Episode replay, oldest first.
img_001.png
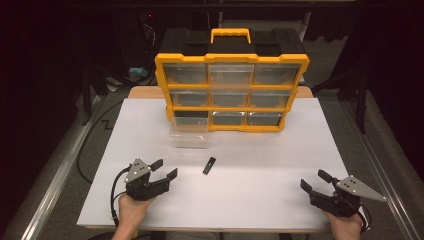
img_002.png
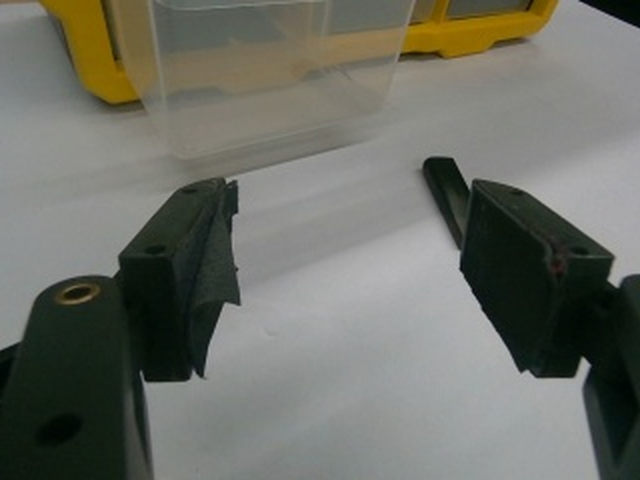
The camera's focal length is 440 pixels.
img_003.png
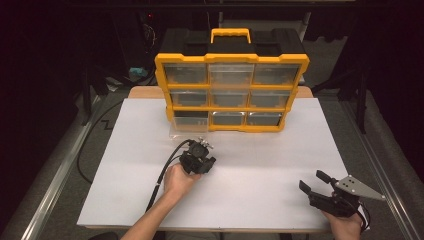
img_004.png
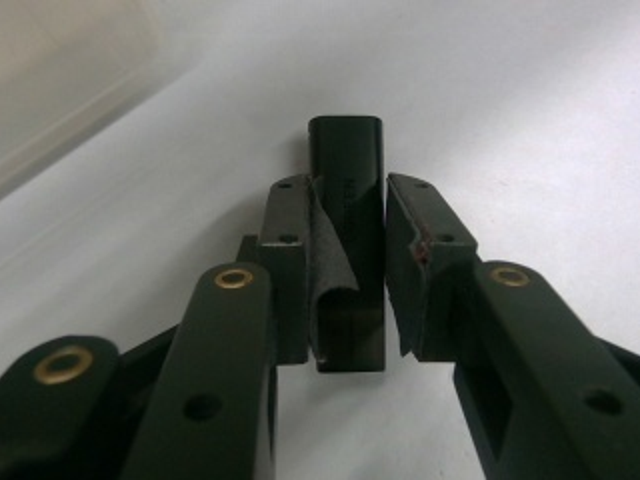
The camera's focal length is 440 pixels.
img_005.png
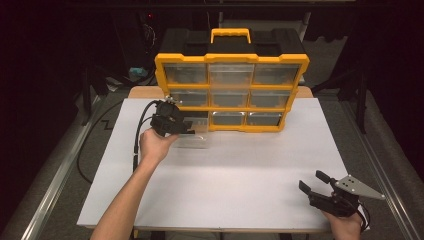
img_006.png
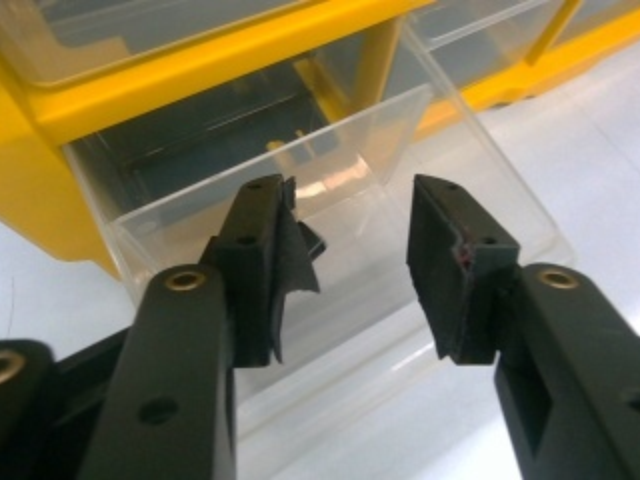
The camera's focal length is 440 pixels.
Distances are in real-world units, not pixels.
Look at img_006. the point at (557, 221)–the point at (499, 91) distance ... 8.3 cm
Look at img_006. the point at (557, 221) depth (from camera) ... 25.0 cm
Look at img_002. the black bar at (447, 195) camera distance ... 21.9 cm
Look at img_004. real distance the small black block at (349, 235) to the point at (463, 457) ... 6.4 cm
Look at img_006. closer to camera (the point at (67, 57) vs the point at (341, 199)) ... the point at (67, 57)
